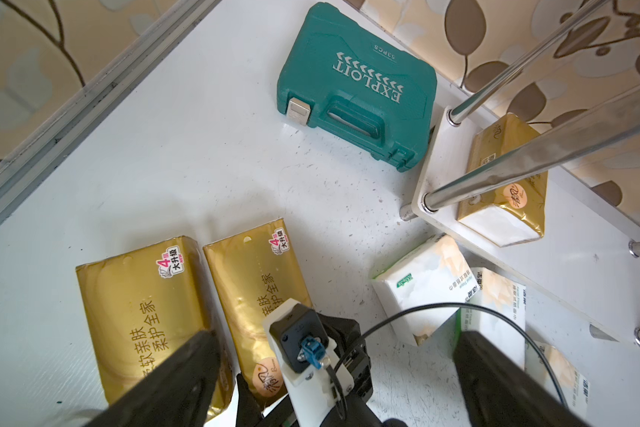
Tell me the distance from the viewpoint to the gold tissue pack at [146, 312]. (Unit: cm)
21.5 centimeters.

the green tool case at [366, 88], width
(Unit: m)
0.237 meters.

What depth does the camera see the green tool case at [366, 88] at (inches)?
15.2 inches.

